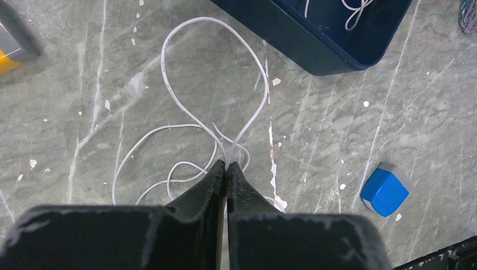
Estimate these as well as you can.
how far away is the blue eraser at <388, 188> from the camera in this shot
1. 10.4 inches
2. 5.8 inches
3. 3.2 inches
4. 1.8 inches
1. 10.4 inches

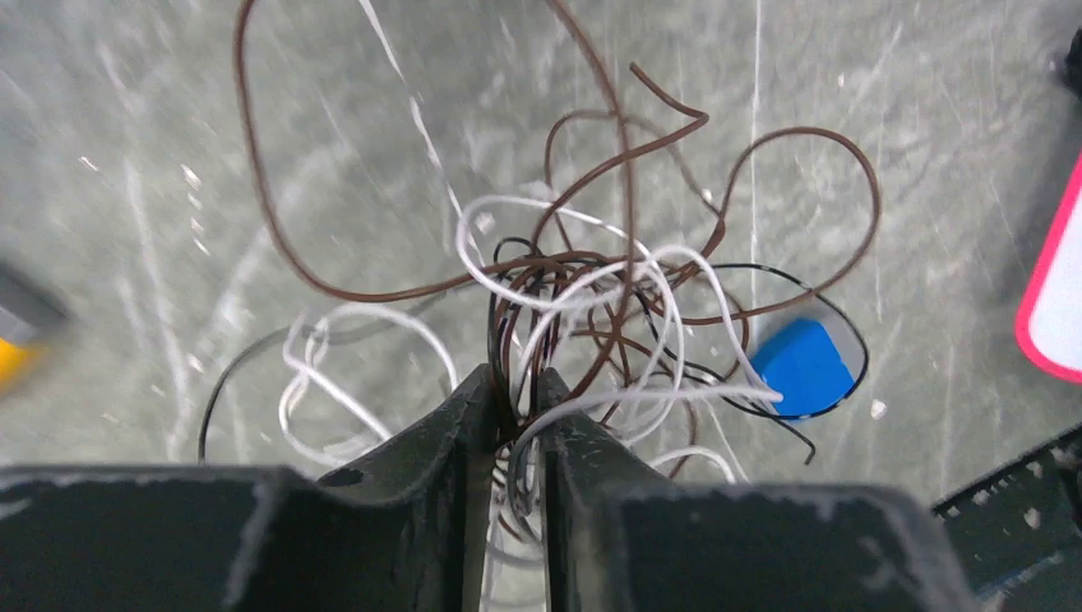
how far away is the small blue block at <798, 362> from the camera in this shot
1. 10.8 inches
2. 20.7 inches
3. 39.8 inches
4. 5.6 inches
1. 10.8 inches

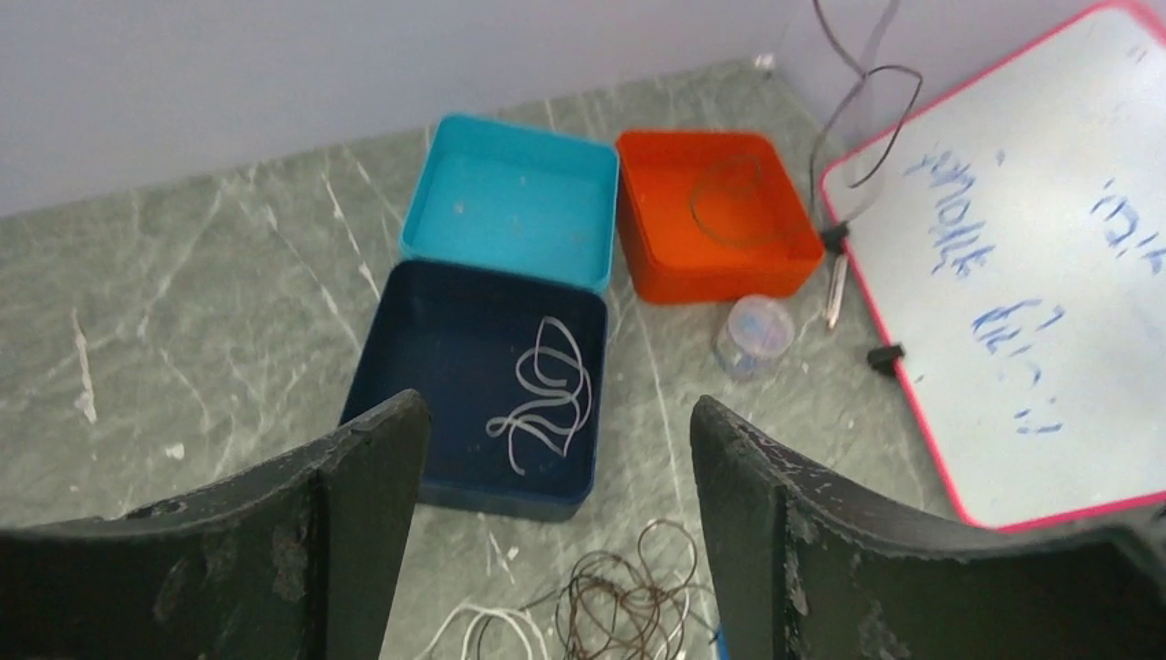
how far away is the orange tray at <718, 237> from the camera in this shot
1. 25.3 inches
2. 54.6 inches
1. 25.3 inches

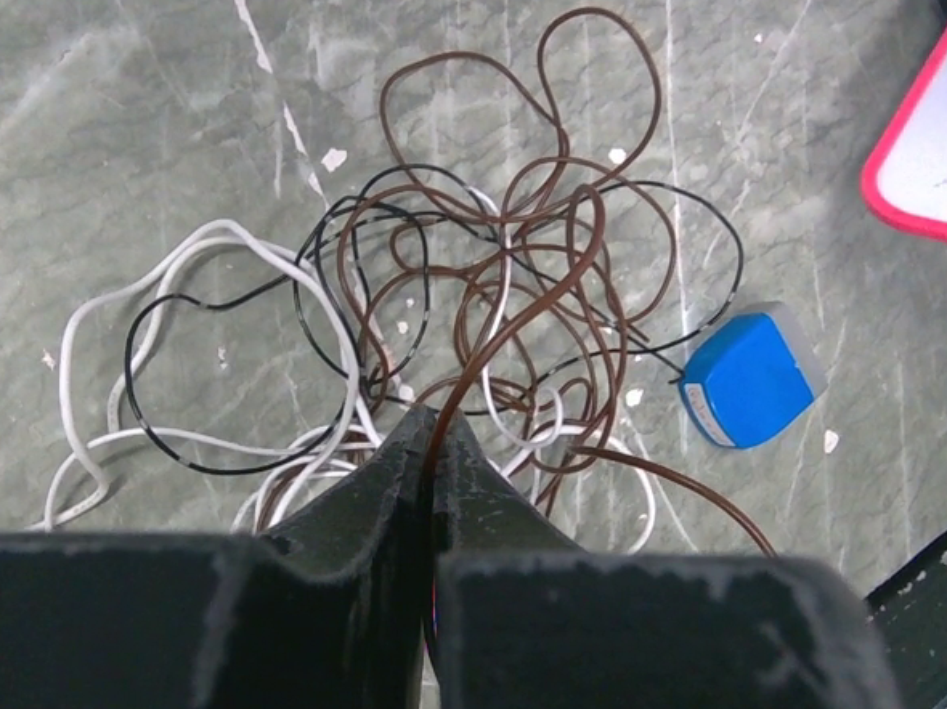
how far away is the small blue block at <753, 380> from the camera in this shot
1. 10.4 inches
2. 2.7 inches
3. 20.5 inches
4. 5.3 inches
1. 10.4 inches

